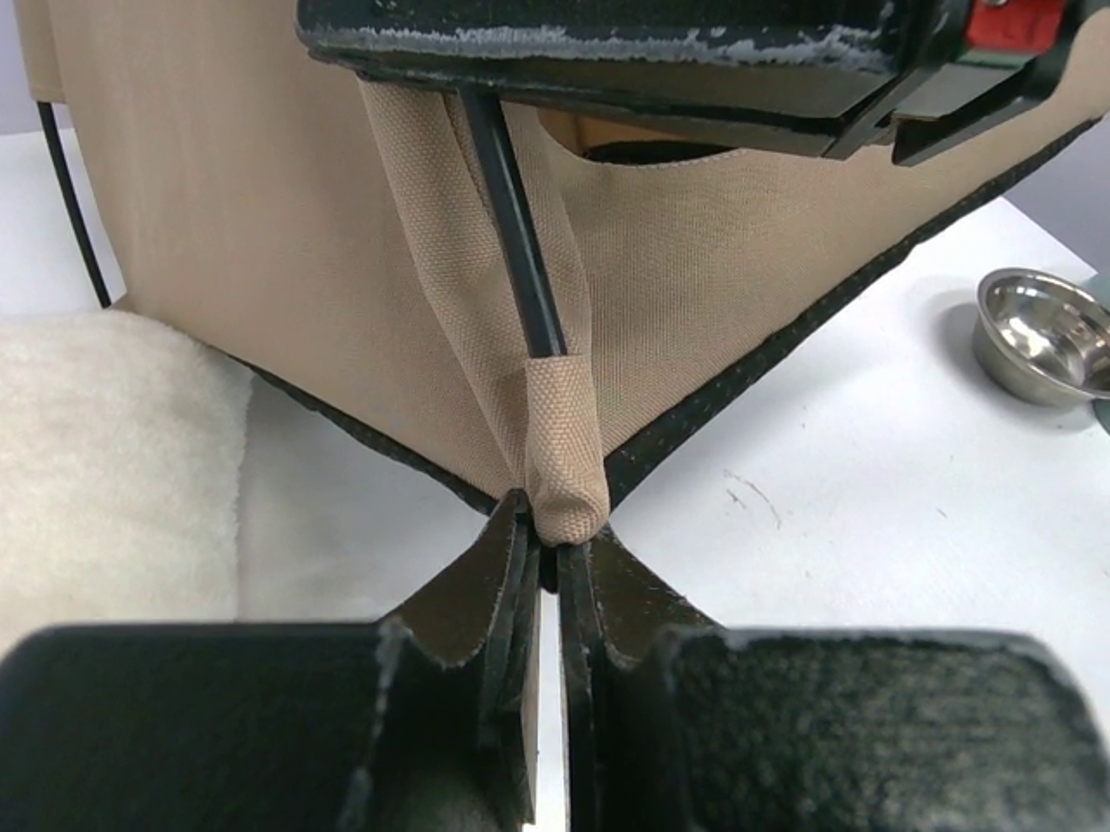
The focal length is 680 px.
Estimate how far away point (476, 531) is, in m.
0.365
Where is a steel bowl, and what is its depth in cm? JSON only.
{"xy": [1043, 330], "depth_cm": 54.0}
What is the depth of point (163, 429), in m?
0.311
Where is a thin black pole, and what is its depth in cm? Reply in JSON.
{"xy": [522, 252], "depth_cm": 10.9}
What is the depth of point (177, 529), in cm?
29.4
